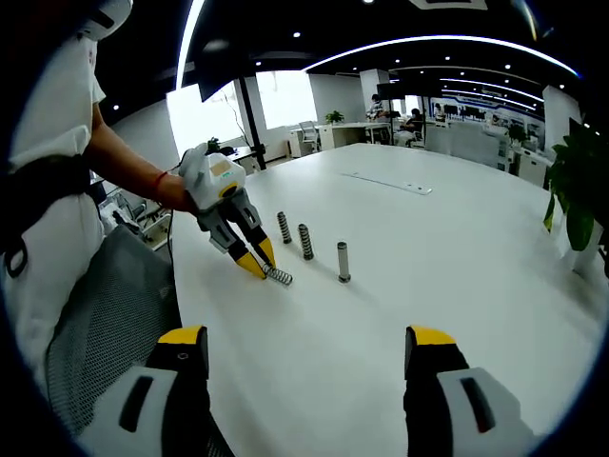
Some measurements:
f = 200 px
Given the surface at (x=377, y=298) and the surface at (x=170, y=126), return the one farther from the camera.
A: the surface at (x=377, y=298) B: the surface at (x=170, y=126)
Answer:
B
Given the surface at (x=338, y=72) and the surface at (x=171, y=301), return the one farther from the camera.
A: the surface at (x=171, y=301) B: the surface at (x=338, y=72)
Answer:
B
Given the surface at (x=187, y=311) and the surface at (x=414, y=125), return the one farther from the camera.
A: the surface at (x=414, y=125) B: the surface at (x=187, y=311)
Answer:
A
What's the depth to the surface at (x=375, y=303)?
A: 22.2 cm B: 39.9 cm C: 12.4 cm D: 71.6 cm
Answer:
A
